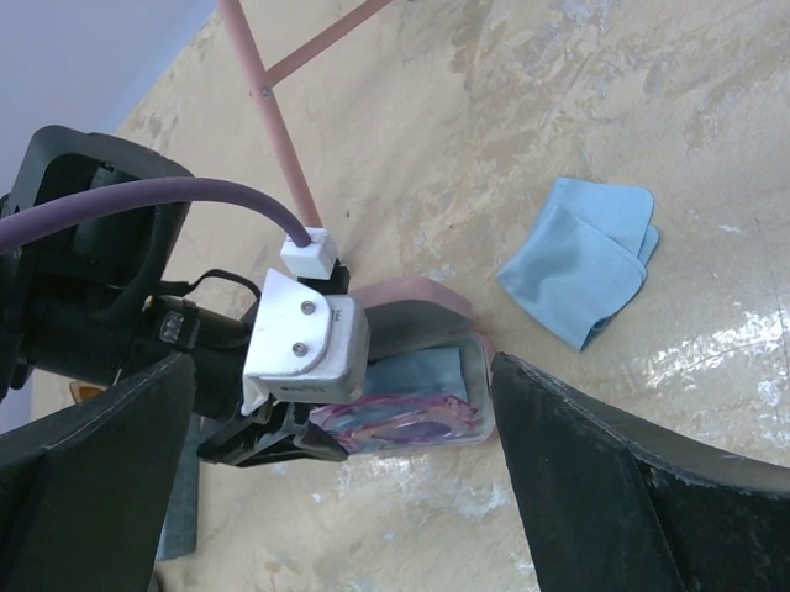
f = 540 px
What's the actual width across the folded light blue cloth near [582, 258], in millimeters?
about 65mm
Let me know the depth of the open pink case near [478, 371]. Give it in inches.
about 12.8in
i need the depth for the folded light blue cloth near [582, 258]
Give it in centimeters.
about 30.0cm
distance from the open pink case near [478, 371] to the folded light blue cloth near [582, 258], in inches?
about 3.5in
